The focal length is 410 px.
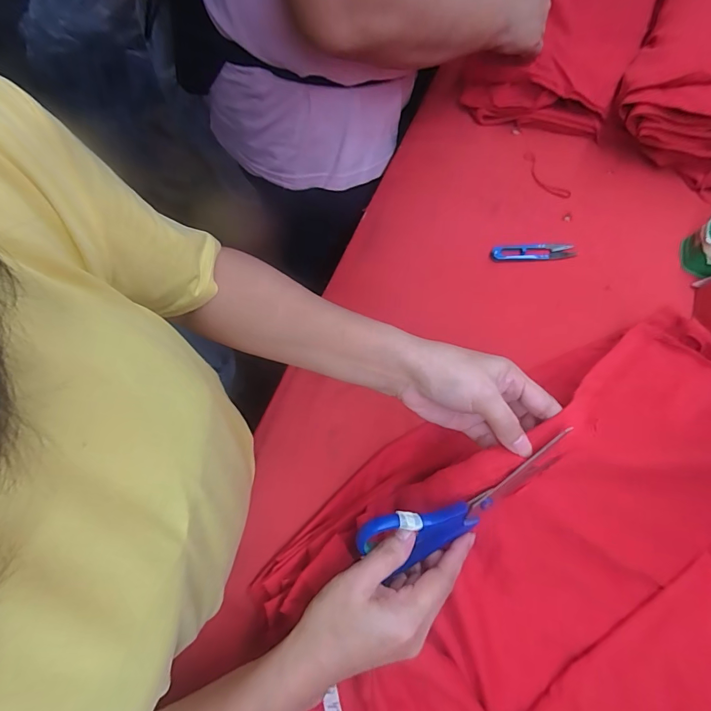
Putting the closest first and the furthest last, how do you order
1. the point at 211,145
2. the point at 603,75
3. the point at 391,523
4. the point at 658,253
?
the point at 391,523
the point at 658,253
the point at 603,75
the point at 211,145

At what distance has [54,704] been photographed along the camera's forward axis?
0.173 meters

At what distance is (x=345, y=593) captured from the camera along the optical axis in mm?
272

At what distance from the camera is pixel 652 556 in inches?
13.28

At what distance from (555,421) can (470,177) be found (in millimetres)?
403

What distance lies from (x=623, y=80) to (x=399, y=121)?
0.300m

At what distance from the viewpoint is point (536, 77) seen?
56.9cm

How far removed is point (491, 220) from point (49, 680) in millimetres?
579

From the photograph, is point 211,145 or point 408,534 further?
point 211,145

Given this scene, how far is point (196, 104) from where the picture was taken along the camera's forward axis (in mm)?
1186

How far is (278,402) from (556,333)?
0.331 m

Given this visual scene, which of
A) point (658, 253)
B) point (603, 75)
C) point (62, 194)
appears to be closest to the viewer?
point (62, 194)

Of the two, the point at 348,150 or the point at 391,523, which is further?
the point at 348,150

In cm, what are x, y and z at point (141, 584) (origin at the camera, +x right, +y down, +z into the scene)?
(-11.5, 12.2, 21.7)

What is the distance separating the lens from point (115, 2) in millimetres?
1151

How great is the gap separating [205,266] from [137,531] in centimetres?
19.6

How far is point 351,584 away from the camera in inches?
10.81

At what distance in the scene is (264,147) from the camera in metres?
0.558

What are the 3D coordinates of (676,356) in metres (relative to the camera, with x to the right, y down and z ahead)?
(0.317, 0.001, 0.400)

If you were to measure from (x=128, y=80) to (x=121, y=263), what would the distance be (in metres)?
1.364

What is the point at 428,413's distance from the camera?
0.322 metres

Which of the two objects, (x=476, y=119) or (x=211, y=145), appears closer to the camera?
(x=476, y=119)

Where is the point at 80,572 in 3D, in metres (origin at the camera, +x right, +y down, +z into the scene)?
(-0.129, 0.102, 0.190)
